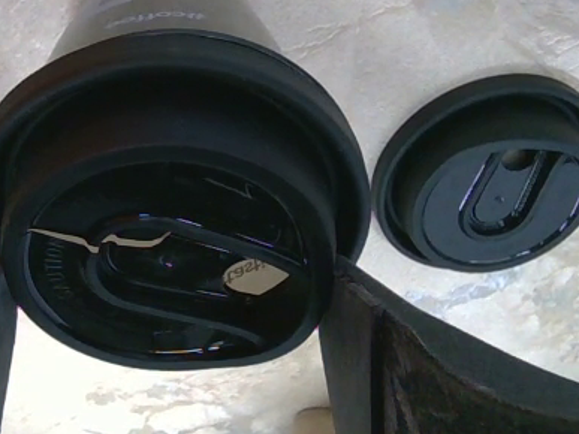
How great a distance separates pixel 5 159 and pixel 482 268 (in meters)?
0.21

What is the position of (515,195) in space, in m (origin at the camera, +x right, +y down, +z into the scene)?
(0.084, -0.009, 0.266)

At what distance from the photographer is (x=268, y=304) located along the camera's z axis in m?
0.14

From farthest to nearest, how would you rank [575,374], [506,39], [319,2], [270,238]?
1. [575,374]
2. [506,39]
3. [319,2]
4. [270,238]

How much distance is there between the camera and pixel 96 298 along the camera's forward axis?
138 mm

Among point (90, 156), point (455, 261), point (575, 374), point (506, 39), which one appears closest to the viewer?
point (90, 156)

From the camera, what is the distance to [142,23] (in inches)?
5.21

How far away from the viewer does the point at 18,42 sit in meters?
0.21

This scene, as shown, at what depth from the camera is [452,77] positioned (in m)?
0.25

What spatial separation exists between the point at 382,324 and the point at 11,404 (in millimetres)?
286

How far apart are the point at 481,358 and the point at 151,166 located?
6.4 cm

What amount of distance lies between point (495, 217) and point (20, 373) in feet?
0.76

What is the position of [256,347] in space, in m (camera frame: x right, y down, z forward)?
(-0.008, 0.029, 0.148)

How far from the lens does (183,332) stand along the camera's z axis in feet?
0.49

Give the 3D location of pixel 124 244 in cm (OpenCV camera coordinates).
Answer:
(-3.4, 0.6, 13.1)

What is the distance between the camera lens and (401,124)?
0.837 feet

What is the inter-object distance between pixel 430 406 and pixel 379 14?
0.550ft

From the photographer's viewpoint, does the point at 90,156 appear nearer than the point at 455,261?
Yes

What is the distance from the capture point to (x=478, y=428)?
0.240ft

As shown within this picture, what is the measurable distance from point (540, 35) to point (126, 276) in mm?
176

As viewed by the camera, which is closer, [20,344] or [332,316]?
[332,316]

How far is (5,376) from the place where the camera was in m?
0.12

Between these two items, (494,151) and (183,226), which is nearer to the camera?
(183,226)
